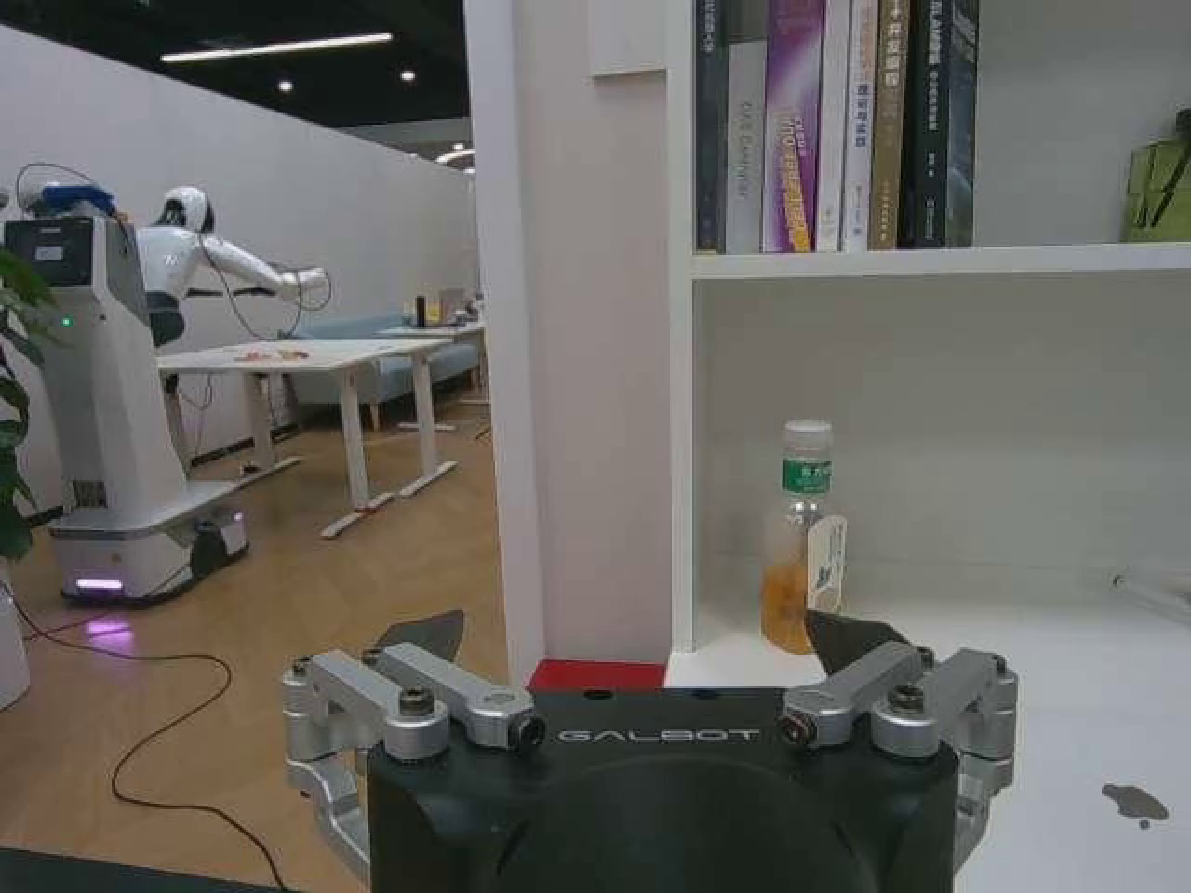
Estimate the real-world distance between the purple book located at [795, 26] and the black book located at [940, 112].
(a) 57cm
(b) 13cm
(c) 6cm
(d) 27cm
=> (b) 13cm
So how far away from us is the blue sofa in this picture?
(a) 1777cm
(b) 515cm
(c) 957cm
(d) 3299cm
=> (b) 515cm
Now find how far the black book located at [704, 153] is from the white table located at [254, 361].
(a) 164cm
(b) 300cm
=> (b) 300cm
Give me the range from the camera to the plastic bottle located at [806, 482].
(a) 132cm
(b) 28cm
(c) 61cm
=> (c) 61cm
